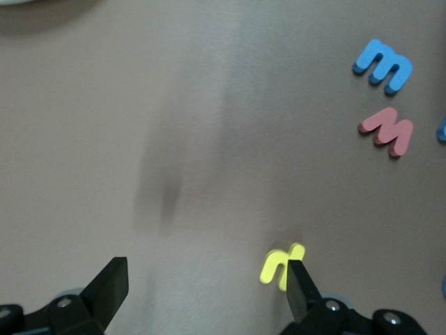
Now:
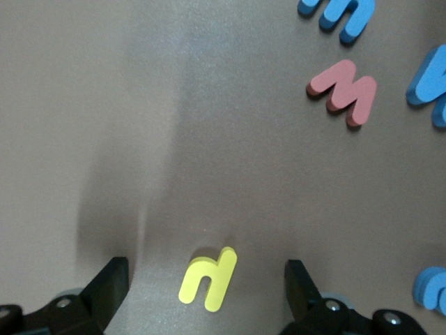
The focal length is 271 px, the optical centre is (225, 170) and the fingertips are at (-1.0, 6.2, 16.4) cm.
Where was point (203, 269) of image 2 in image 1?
[278, 258]
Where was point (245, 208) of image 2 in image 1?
[309, 214]
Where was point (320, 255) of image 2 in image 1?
[369, 252]
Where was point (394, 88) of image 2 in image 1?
[426, 128]
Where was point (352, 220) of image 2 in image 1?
[392, 227]
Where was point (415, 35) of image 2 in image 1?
[444, 88]
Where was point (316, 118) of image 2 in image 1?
[364, 149]
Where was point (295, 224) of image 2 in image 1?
[348, 228]
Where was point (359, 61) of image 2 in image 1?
[399, 108]
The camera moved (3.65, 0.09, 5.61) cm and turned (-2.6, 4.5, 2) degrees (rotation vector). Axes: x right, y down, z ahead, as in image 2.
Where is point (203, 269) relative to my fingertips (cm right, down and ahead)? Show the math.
Same point in image 1: (278, 258)
Lens distortion: small
Corrected for the turn = (278, 258) rotated by (2.6, -4.5, -2) degrees = (258, 242)
Disparity in x = 258 - 203 = 55 px
Pixels from centre = 258 - 225 = 33 px
Depth = (focal length × move right - pixels from centre × move ahead) / disparity = (271 × 3.65 - 33 × 5.61) / 55 = (989.15 - 185.13) / 55 = 804.02 / 55 = 14.6 cm
Right of the camera = (x - centre x) × depth / focal length = (203 - 225) × 14.6 / 271 = -1.2 cm
Down from the camera = (y - centre y) × depth / focal length = (269 - 170) × 14.6 / 271 = 5.3 cm
From the fingertips = (right, down, depth) - fingertips = (-1.2, 5.3, 14.6) - (-1.0, 6.2, 16.4) = (-0.2, -0.9, -1.8) cm
Would closing now pinch that exact spot? maybe
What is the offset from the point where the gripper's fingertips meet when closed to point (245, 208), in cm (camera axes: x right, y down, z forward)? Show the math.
Same point in image 1: (309, 214)
Lens distortion: small
Corrected for the turn = (309, 214) rotated by (2.6, -4.5, -2) degrees = (287, 198)
Disparity in x = 287 - 245 = 42 px
Pixels from centre = 287 - 225 = 62 px
Depth = (focal length × move right - pixels from centre × move ahead) / disparity = (271 × 3.65 - 62 × 5.61) / 42 = (989.15 - 347.82) / 42 = 641.33 / 42 = 15.3 cm
Right of the camera = (x - centre x) × depth / focal length = (245 - 225) × 15.3 / 271 = 1.1 cm
Down from the camera = (y - centre y) × depth / focal length = (208 - 170) × 15.3 / 271 = 2.1 cm
From the fingertips = (right, down, depth) - fingertips = (1.1, 2.1, 15.3) - (-1.0, 6.2, 16.4) = (2.1, -4.1, -1.1) cm
Would closing now pinch that exact spot? no
